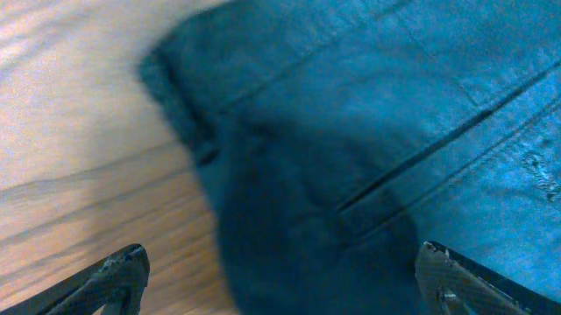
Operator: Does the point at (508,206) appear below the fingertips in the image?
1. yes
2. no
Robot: 2
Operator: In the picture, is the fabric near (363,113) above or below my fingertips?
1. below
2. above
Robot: 2
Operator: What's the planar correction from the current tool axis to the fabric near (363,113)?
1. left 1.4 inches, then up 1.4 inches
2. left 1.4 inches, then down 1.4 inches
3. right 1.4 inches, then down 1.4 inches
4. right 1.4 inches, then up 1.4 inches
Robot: 4
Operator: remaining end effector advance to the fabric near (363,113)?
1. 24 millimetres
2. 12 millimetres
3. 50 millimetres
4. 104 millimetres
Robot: 3
